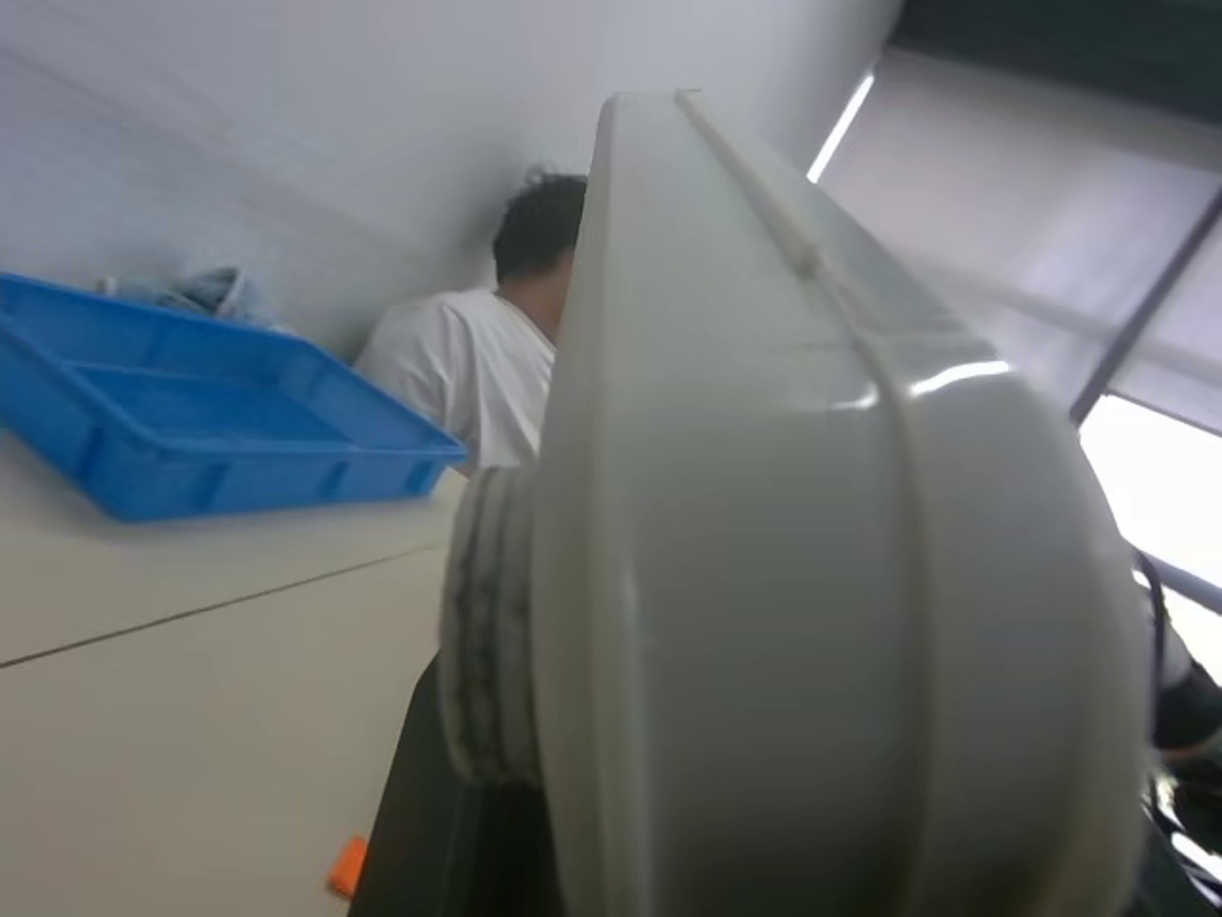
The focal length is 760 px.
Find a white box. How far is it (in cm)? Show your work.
Pixel: (802, 575)
Endpoints: (535, 504), (1106, 504)
Span in the image = 1106 - 535 = 571 px
Physical span ~ 4.3 cm
Distance from the camera = focal length * physical span / span in the image = 760 * 4.3 / 571 = 5.7 cm
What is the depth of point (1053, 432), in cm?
5.9
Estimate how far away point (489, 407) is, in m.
1.05
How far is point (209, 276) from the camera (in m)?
0.78
